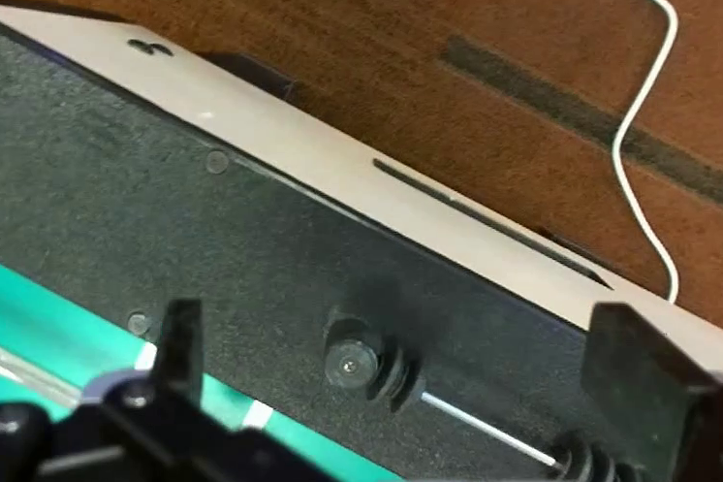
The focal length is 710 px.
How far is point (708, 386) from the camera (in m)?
0.125
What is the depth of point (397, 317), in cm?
35.8
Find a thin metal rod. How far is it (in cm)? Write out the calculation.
Location: (441, 403)
Endpoints: (421, 395), (562, 467)
Apparent span = √((562 − 421)² + (467 − 395)²) = 158 px
Actual span ≈ 7.6 cm
Distance = focal length × actual span / apparent span = 710 × 7.6 / 158 = 34.2 cm
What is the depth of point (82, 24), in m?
0.490
